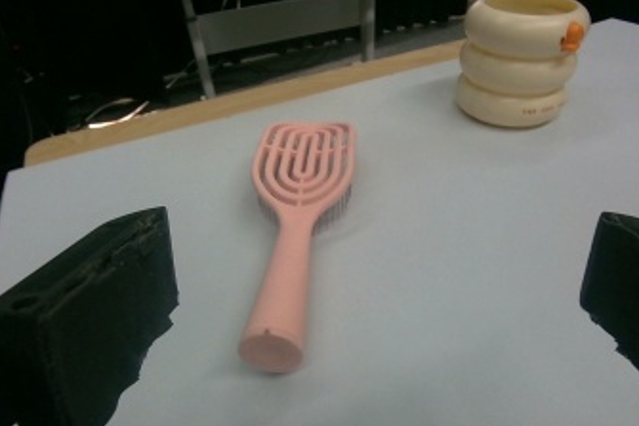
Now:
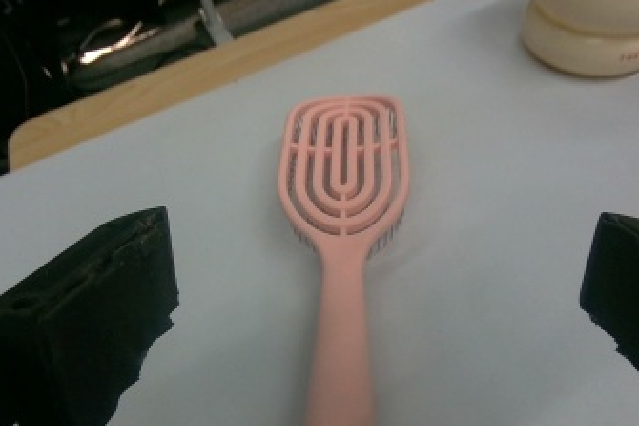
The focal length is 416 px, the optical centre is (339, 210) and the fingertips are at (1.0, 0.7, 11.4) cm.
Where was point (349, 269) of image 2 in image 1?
[300, 228]
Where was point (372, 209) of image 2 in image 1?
[323, 188]
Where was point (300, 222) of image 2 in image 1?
[266, 195]
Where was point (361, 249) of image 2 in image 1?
[312, 214]
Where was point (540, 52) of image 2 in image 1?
[468, 109]
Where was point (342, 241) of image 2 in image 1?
[297, 209]
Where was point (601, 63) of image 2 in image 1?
[510, 116]
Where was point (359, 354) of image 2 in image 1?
[297, 286]
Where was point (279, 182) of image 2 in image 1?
[253, 168]
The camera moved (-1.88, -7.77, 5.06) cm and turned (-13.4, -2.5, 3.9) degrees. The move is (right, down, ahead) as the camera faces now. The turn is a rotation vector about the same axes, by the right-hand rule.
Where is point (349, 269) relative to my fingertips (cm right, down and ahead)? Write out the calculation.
Same point in image 1: (300, 228)
Lens distortion: small
Corrected for the turn = (300, 228) rotated by (13.4, 2.5, -3.9) degrees = (316, 132)
Parallax in y = 132 - 269 = -137 px
Pixels from centre = 132 - 210 = -78 px
Depth = (focal length · move down - pixels from centre · move ahead) / parallax = (416 · (-7.77) - (-78) · 5.06) / (-137) = (-3232.32 - (-394.68)) / (-137) = -2837.64 / (-137) = 20.7 cm
Right of the camera = (x - centre x) · depth / focal length = (349 - 339) · 20.7 / 416 = 0.5 cm
Down from the camera = (y - centre y) · depth / focal length = (269 - 210) · 20.7 / 416 = 2.9 cm
From the fingertips = (right, down, depth) - fingertips = (0.5, 2.9, 20.7) - (1.0, 0.7, 11.4) = (-0.5, 2.2, 9.3) cm
Would the fingertips close on that exact spot? no
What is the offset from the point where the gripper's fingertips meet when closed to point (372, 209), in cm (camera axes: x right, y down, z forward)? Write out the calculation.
Same point in image 1: (323, 188)
Lens distortion: small
Corrected for the turn = (323, 188) rotated by (13.4, 2.5, -3.9) degrees = (336, 88)
Parallax in y = 88 - 209 = -121 px
Pixels from centre = 88 - 210 = -122 px
Depth = (focal length · move down - pixels from centre · move ahead) / parallax = (416 · (-7.77) - (-122) · 5.06) / (-121) = (-3232.32 - (-617.32)) / (-121) = -2615 / (-121) = 21.6 cm
Right of the camera = (x - centre x) · depth / focal length = (372 - 339) · 21.6 / 416 = 1.7 cm
Down from the camera = (y - centre y) · depth / focal length = (209 - 210) · 21.6 / 416 = -0.1 cm
From the fingertips = (right, down, depth) - fingertips = (1.7, -0.1, 21.6) - (1.0, 0.7, 11.4) = (0.7, -0.8, 10.2) cm
Would the fingertips close on that exact spot? no
